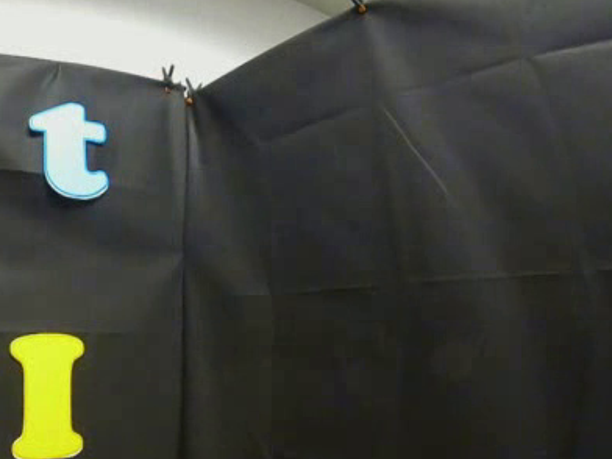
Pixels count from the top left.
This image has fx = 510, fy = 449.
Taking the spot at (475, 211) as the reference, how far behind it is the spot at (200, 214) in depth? 0.415 m
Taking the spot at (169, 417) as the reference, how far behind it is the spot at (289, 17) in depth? 1.034 m
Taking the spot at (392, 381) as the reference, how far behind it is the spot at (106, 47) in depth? 0.499 m
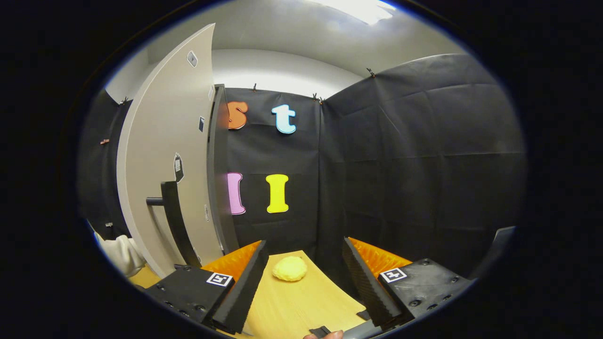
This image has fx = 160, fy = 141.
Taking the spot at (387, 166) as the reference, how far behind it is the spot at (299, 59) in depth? 0.699 m
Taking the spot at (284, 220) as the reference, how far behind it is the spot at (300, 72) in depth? 0.252 m
